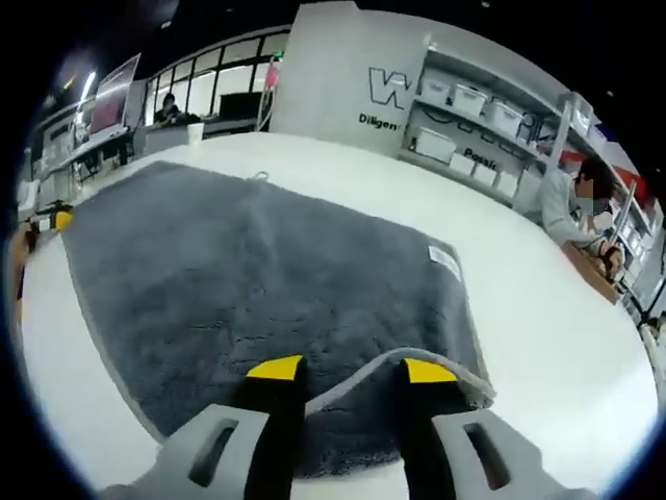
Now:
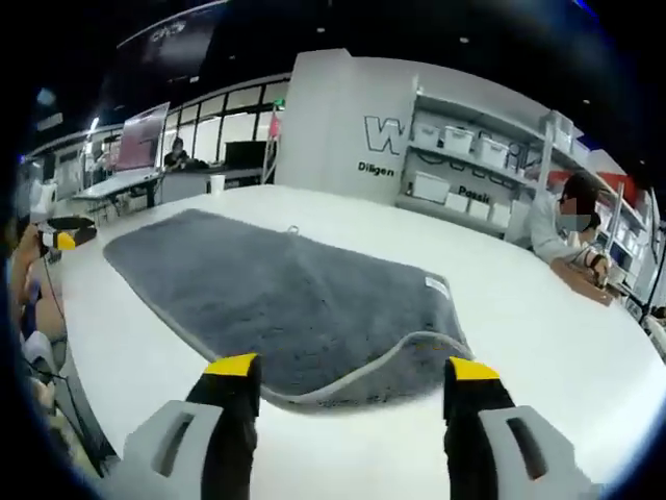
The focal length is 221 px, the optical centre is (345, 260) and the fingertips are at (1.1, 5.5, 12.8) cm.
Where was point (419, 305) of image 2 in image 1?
[418, 291]
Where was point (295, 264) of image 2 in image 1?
[246, 219]
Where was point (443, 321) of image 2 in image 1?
[452, 320]
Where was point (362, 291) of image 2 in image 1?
[333, 262]
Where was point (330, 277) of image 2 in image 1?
[289, 238]
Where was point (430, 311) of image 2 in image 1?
[432, 303]
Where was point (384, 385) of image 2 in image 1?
[337, 445]
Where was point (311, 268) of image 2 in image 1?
[265, 224]
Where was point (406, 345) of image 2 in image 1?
[384, 370]
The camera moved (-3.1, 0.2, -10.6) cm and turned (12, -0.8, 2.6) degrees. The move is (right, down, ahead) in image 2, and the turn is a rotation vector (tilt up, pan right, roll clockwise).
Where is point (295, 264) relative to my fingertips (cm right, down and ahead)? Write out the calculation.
Same point in image 1: (246, 219)
Lens distortion: too large to triangulate
Estimated depth ≈ 35.1 cm
Right of the camera ≈ -8.1 cm
Down from the camera ≈ 0.7 cm
Offset = (right, down, depth) - fingertips = (-8.1, 0.7, 35.1) - (1.1, 5.5, 12.8) = (-9.2, -4.8, 22.3) cm
Between the fingers? no
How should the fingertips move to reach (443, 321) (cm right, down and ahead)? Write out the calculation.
Same point in image 1: (452, 320)
Lens distortion: significant, but it mostly cancels in the depth
With the camera's turn undone = (452, 320) rotated by (-12, 0.8, -2.6) degrees = (469, 369)
Disparity in y = 369 - 321 = 48 px
Pixels from centre = 369 - 260 = 109 px
Depth = (focal length × move down - pixels from centre × move ahead) / disparity = (221 × 0.2 - 109 × (-10.6)) / 48 = (44.2 - (-1155.4)) / 48 = 1199.6 / 48 = 25.0 cm
Right of the camera ≈ 12.4 cm
Down from the camera ≈ 7.7 cm
Offset = (right, down, depth) - fingertips = (12.4, 7.7, 25.0) - (1.1, 5.5, 12.8) = (11.3, 2.2, 12.2) cm
Between the fingers? no
